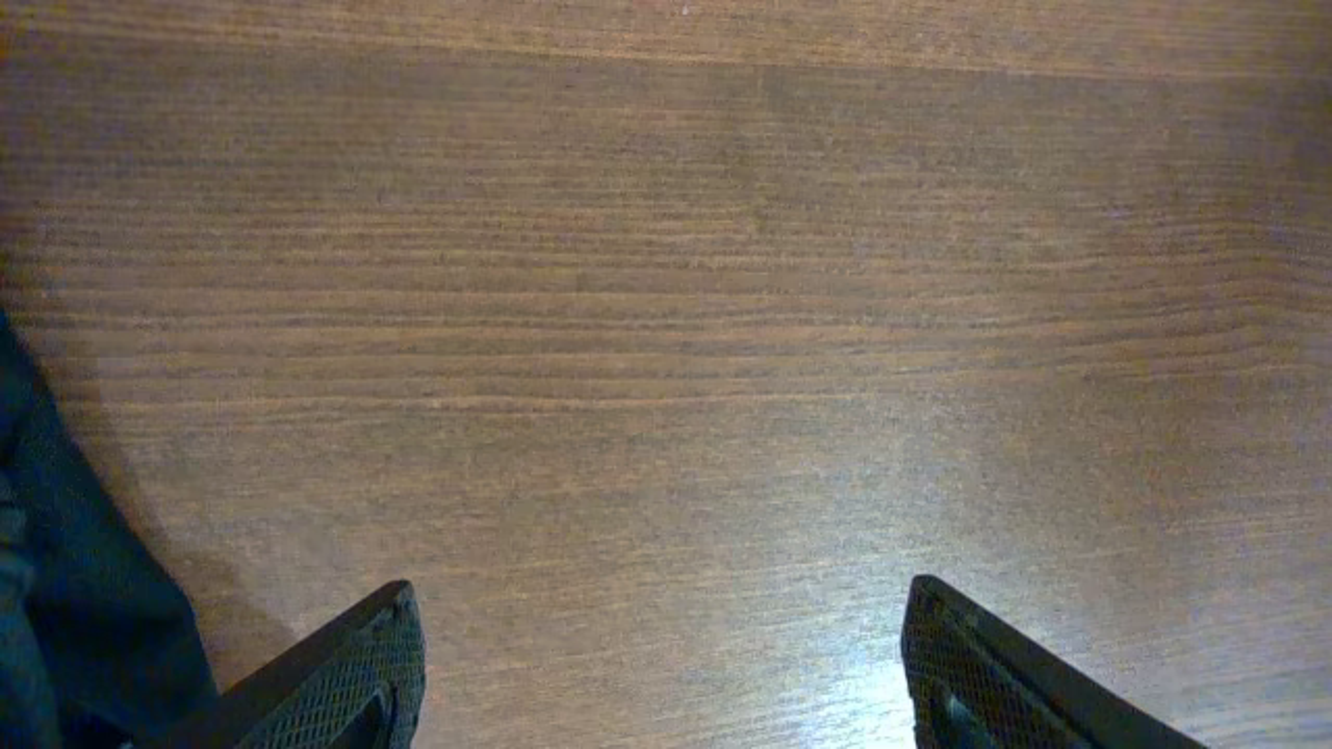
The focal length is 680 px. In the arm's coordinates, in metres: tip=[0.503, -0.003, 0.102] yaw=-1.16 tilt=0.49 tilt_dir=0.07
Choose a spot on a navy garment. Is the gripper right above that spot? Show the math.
Navy garment: pixel (105, 664)
Going straight down, the gripper lands at: (600, 488)
Gap right in the picture ≈ -0.127 m
Gap up in the picture ≈ -0.042 m
Picture right, in the arm's axes = (cos(yaw), sin(yaw)) = (cos(-1.16), sin(-1.16)) = (0.399, -0.917)
Picture up, in the arm's axes = (-sin(yaw), cos(yaw)) = (0.917, 0.399)
Move = gap right * picture right + gap up * picture up = -0.127 * (0.399, -0.917) + (-0.042) * (0.917, 0.399) = (-0.089, 0.100) m
New position = tip + move = (0.503, -0.003) + (-0.089, 0.100) = (0.414, 0.097) m
Distance to move = sqrt((-0.089)^2 + 0.100^2) = 0.134 m
Lined up (within 0.02 m)? 0.134 >= 0.02, so no
